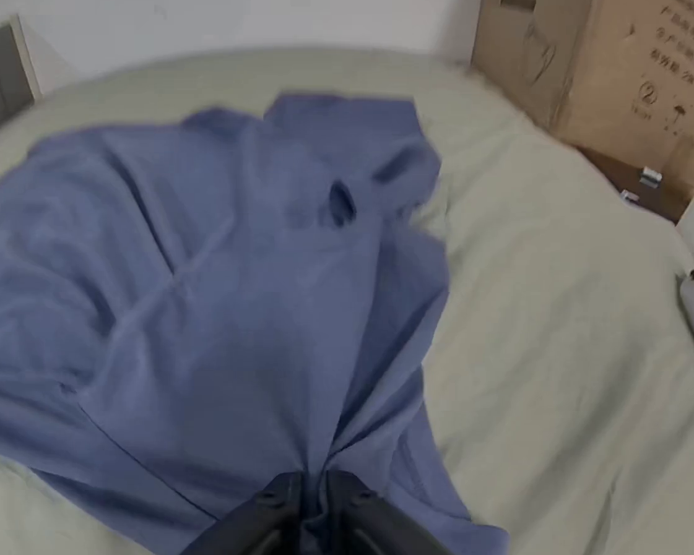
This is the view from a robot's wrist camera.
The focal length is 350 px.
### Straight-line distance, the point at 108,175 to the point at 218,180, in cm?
9.9 cm

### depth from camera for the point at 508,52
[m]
0.638 m

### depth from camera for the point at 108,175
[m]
0.234 m

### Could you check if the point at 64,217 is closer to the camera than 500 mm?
yes

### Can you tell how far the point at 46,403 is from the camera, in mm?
139 mm

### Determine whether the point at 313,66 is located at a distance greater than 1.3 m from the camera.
no

